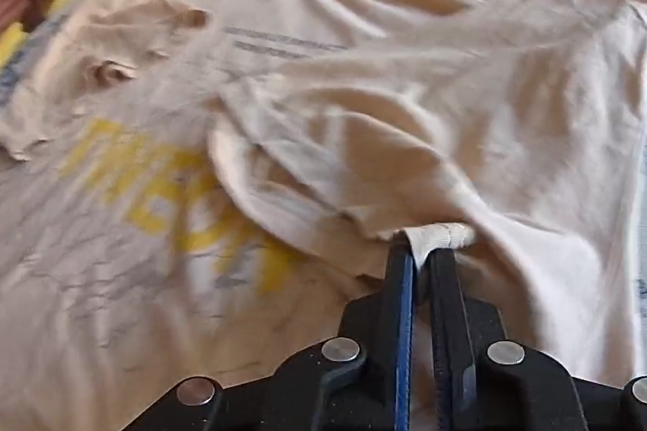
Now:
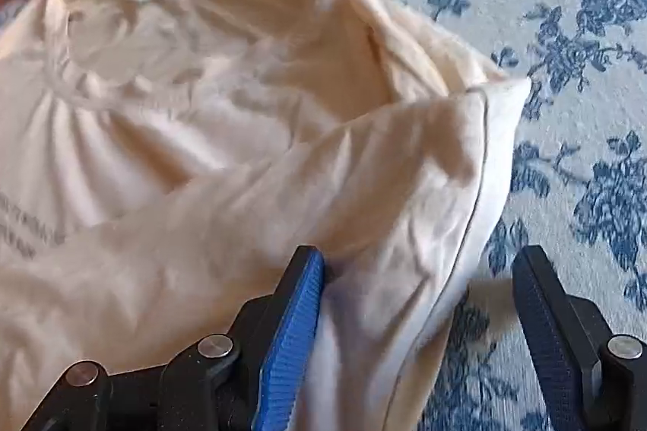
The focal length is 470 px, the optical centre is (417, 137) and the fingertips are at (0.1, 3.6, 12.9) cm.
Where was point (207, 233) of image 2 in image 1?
[497, 27]
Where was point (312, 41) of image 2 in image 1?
out of view
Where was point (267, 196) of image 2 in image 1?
[535, 8]
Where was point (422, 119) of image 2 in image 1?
out of view
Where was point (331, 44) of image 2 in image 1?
out of view
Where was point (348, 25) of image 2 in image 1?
out of view
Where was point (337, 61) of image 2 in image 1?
out of view
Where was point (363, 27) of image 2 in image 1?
out of view
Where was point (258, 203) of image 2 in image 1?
[531, 11]
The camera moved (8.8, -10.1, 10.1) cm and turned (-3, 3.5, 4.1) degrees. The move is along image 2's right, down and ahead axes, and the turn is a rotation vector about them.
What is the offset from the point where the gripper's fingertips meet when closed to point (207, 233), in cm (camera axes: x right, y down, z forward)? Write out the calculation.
In image 1: (497, 27)
Lens distortion: too large to triangulate
Depth by eye ≈ 13.6 cm
Right of the camera ≈ -6.6 cm
Down from the camera ≈ 3.0 cm
From the fingertips = (right, down, depth) - fingertips = (-6.6, 3.0, 13.6) - (0.1, 3.6, 12.9) = (-6.7, -0.6, 0.7) cm
Between the fingers? no
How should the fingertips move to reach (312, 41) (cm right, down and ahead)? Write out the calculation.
In image 1: out of view, so can't triangulate
Depth by eye ≈ 19.0 cm
Right of the camera ≈ -4.4 cm
Down from the camera ≈ -4.0 cm
From the fingertips = (right, down, depth) - fingertips = (-4.4, -4.0, 19.0) - (0.1, 3.6, 12.9) = (-4.5, -7.6, 6.1) cm
Between the fingers? no
